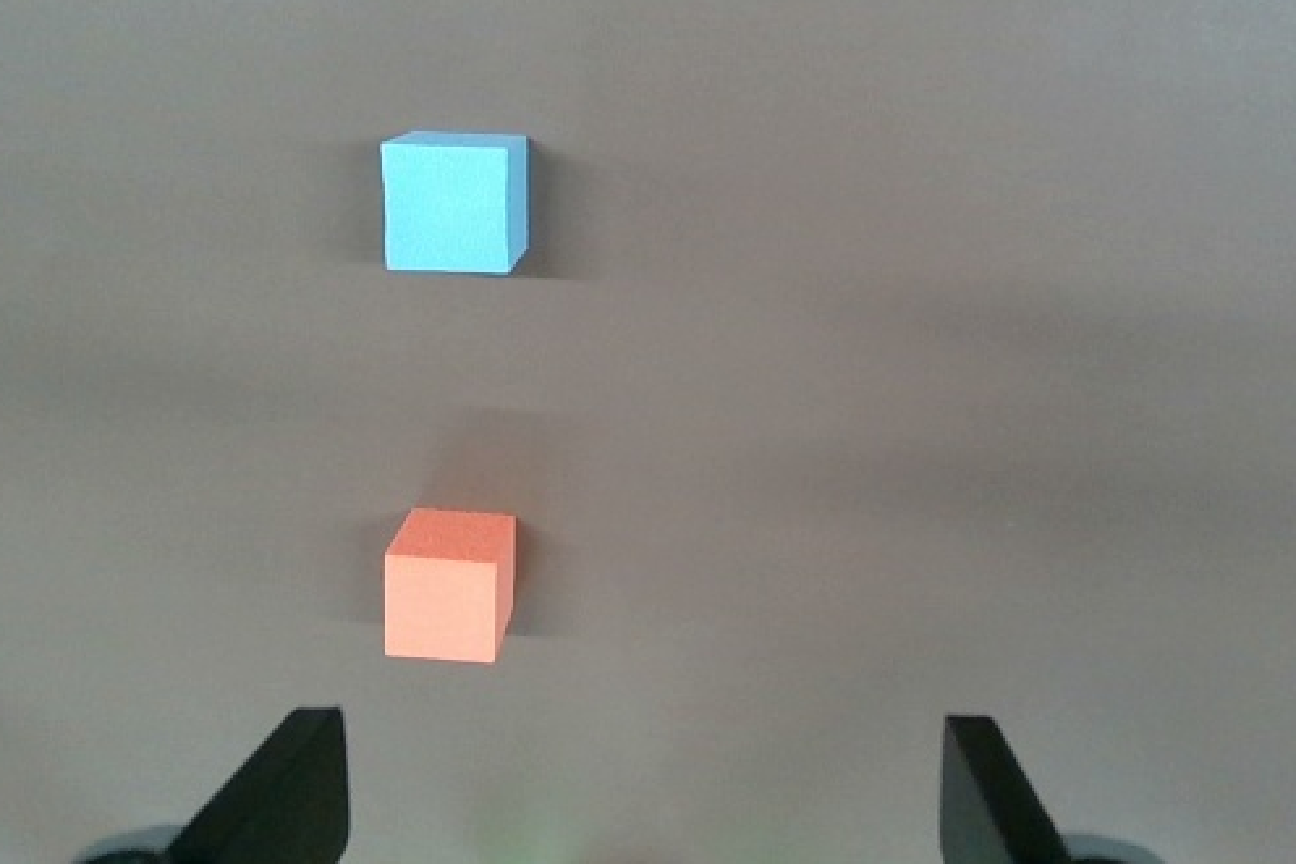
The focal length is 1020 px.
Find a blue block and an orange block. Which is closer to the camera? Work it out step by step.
Blue block: at (456, 187), depth: about 47.0 cm
Orange block: at (449, 561), depth: about 53.8 cm
Depths: 47.0 < 53.8
Closer to the camera: blue block
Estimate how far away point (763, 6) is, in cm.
50.8
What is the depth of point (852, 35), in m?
0.51
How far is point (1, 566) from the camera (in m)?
0.59
